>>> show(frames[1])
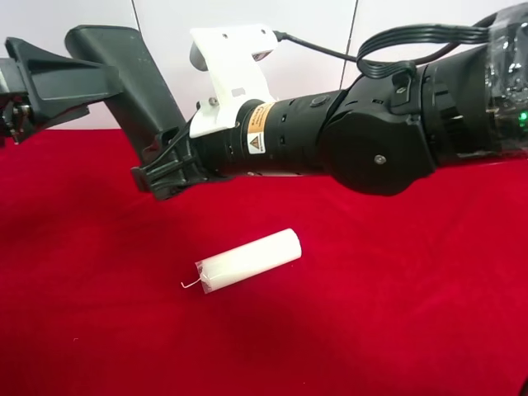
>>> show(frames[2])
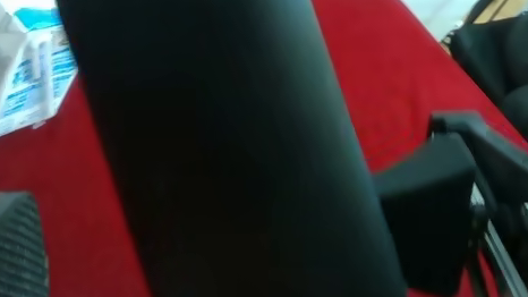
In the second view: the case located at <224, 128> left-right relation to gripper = Left.
